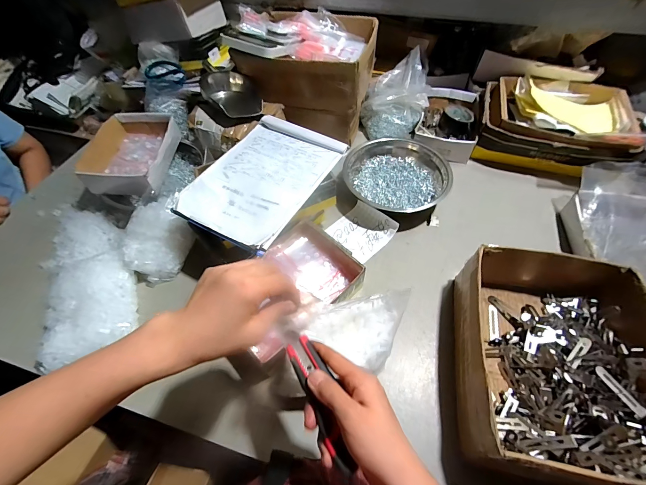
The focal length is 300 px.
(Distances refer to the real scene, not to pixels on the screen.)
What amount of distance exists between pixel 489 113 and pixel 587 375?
0.61 meters

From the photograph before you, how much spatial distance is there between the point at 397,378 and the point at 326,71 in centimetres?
66.2

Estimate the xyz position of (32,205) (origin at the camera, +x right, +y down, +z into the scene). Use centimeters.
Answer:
(-74.2, -9.6, 76.4)

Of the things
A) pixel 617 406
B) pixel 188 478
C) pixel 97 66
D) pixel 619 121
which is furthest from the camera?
pixel 97 66

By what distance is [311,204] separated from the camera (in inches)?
23.74

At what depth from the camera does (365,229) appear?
0.70 meters

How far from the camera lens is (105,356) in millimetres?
254

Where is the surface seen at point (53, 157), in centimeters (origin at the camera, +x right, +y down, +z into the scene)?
(-97.1, -30.5, 107.7)

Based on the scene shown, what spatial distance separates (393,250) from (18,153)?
45.48 inches

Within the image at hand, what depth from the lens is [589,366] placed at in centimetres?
46.7

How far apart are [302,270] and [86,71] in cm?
116.2

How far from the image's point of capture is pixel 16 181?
2.934 feet

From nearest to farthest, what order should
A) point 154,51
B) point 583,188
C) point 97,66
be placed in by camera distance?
1. point 583,188
2. point 154,51
3. point 97,66

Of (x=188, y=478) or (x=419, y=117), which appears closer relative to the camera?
(x=188, y=478)

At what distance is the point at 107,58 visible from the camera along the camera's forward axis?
1025mm

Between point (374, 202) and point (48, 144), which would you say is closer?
point (374, 202)

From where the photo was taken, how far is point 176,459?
0.66m

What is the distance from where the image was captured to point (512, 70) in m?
0.82

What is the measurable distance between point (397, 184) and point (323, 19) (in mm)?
497

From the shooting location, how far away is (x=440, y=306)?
0.59 m

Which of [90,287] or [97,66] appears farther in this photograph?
[97,66]

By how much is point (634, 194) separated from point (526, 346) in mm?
473

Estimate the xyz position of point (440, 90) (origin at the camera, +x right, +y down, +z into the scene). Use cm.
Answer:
(35.6, -46.0, 90.7)
